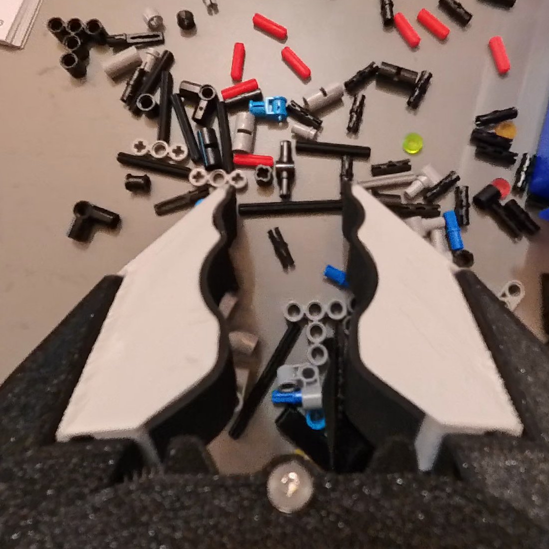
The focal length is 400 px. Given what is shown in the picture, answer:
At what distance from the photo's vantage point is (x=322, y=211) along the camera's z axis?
162mm

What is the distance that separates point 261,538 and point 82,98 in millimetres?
180

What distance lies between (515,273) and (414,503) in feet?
0.439

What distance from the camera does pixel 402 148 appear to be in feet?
0.531

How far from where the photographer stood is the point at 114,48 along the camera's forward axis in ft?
0.558

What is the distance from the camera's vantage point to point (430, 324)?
8.0cm

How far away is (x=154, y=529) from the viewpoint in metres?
0.052

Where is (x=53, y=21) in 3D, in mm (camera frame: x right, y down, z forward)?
(-94, -109, 165)

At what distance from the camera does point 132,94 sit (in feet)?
0.545

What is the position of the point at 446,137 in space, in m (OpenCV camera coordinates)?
(0.073, -0.059, 0.161)

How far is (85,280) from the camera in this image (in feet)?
0.547

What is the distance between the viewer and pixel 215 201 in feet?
0.396

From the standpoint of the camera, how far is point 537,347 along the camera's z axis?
75 mm

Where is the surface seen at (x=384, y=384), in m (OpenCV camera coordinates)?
(0.019, 0.018, 0.070)
